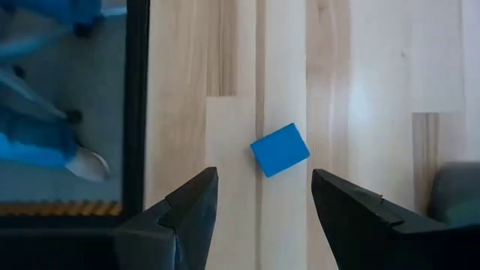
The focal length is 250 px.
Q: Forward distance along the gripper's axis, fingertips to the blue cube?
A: About 7.9 cm.
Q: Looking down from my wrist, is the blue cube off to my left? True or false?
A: False.
